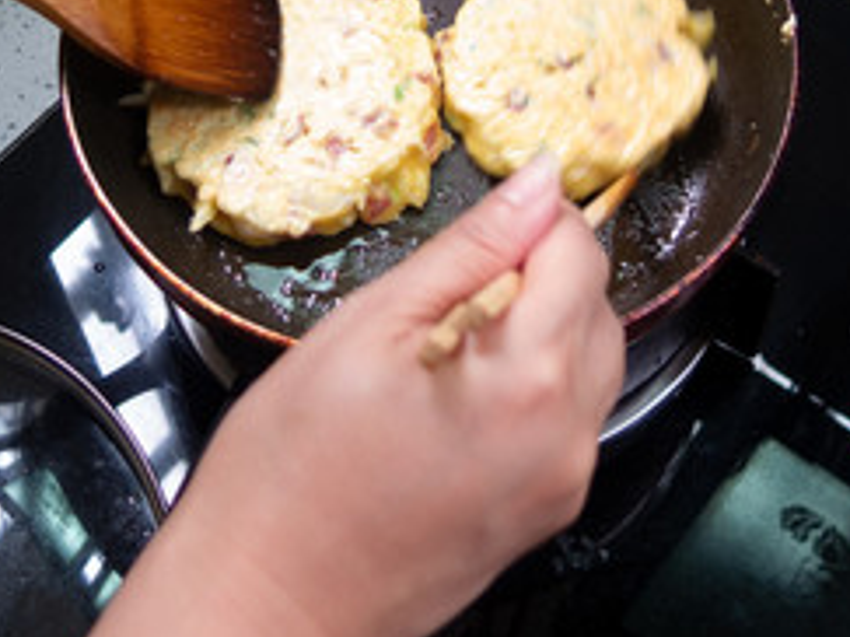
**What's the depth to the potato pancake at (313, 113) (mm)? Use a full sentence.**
The potato pancake at (313, 113) is at a depth of 664 millimetres.

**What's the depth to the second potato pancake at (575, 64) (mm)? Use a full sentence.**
The second potato pancake at (575, 64) is at a depth of 670 millimetres.

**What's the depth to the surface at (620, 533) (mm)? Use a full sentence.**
The surface at (620, 533) is at a depth of 619 millimetres.

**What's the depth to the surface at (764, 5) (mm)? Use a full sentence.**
The surface at (764, 5) is at a depth of 663 millimetres.

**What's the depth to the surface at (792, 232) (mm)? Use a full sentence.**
The surface at (792, 232) is at a depth of 681 millimetres.

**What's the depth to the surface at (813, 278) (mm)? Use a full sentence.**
The surface at (813, 278) is at a depth of 668 millimetres.

